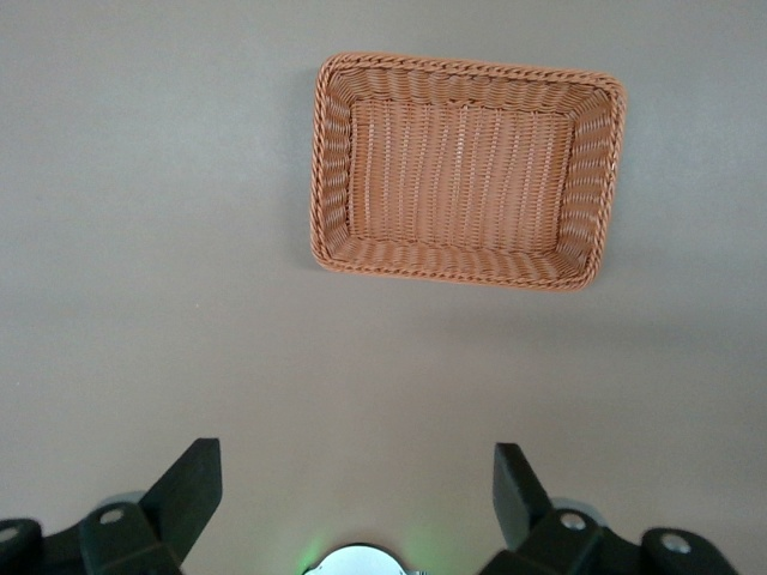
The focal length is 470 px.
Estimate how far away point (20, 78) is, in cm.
57.9
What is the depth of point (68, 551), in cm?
10.1
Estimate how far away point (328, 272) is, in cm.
62.2
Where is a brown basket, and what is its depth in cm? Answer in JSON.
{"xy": [459, 170], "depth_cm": 58.5}
